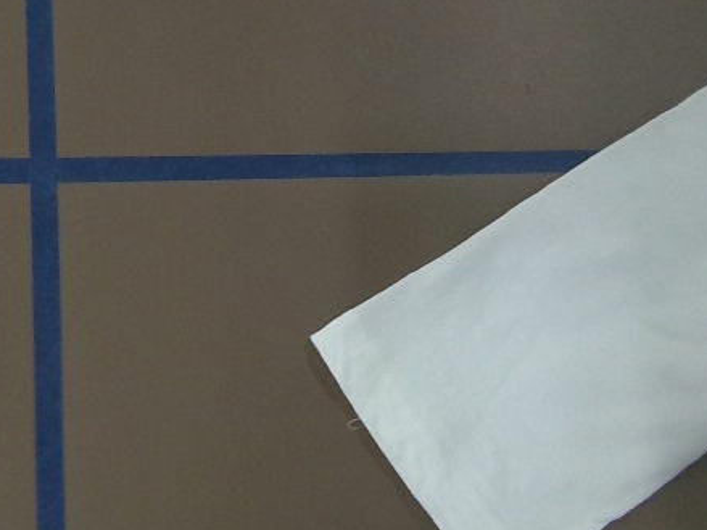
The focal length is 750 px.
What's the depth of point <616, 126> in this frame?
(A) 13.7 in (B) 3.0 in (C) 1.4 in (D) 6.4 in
(A) 13.7 in
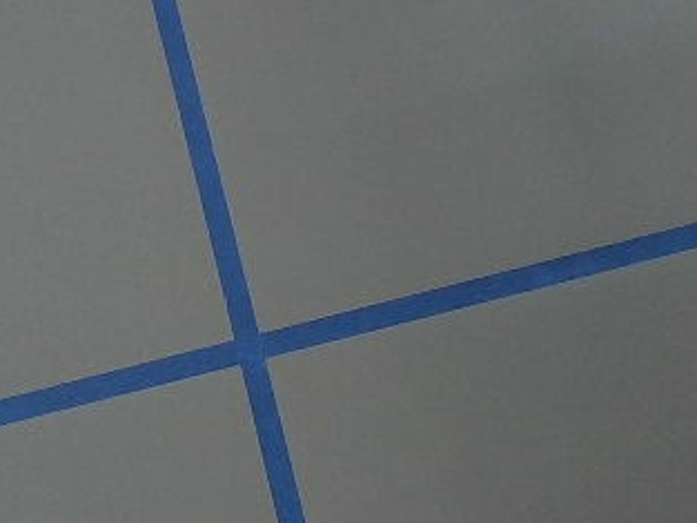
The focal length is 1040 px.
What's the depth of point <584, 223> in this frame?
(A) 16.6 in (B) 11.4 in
(A) 16.6 in
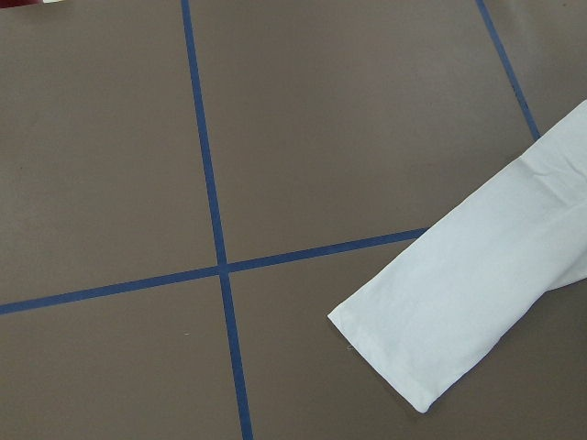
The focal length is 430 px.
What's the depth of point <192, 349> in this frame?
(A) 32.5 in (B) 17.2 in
(B) 17.2 in
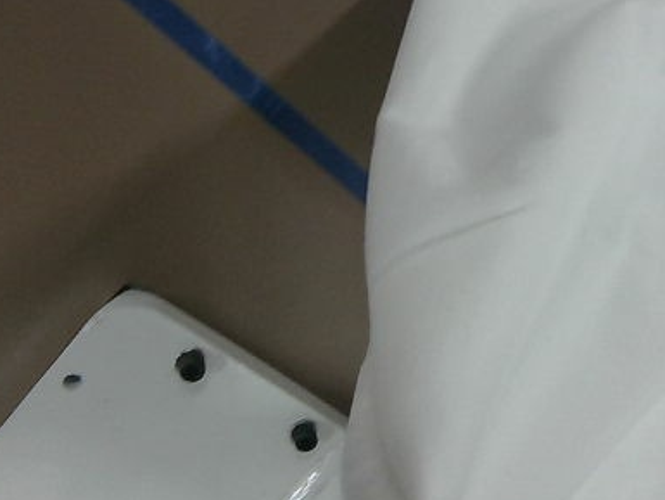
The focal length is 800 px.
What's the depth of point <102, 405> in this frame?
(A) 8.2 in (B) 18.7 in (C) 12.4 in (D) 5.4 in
(C) 12.4 in
